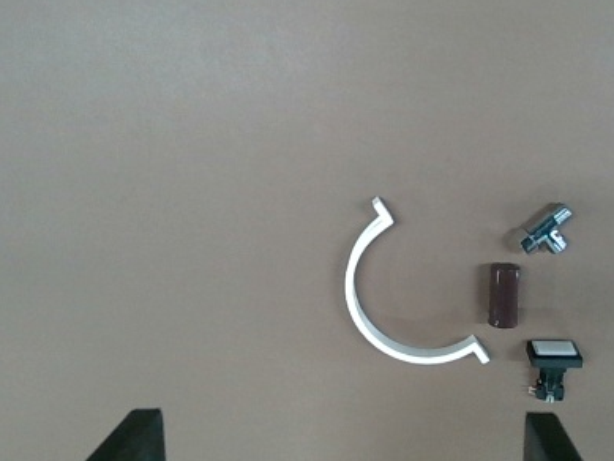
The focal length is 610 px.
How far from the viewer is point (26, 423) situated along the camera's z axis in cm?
71.1

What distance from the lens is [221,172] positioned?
626 millimetres

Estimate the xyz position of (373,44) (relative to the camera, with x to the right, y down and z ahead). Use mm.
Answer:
(64, -179, 580)

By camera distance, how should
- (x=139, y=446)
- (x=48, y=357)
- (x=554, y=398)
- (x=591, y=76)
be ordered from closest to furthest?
(x=139, y=446) → (x=591, y=76) → (x=554, y=398) → (x=48, y=357)

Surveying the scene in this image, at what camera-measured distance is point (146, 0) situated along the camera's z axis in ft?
1.98

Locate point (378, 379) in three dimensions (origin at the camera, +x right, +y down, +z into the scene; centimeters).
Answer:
(7.6, 15.7, 64.6)

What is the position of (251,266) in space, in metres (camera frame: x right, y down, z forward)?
(-0.055, 0.036, 0.641)

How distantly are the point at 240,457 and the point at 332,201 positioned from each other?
301mm

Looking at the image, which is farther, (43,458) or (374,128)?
(43,458)

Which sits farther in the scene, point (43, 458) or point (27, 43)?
point (43, 458)

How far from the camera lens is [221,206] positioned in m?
0.63

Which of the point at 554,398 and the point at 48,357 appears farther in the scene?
the point at 48,357

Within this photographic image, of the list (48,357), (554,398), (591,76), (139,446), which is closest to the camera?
(139,446)

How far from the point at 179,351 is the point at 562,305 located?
0.40m

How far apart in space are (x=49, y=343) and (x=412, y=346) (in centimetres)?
38.6

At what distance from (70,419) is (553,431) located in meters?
0.67

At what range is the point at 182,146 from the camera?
0.63 metres

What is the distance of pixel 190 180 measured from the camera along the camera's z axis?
632 mm

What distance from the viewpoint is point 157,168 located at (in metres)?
0.63

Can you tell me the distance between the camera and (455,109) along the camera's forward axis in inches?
22.86

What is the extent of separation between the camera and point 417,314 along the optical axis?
626 mm

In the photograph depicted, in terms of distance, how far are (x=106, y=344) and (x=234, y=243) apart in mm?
180

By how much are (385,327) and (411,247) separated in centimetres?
8.9
